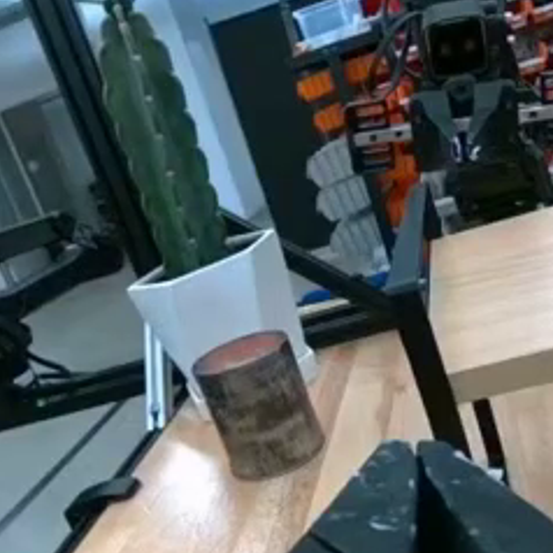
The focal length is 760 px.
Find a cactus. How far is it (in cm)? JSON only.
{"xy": [140, 84], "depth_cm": 62.7}
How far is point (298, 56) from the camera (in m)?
2.81
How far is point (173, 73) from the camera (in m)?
0.65
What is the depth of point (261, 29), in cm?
448.7
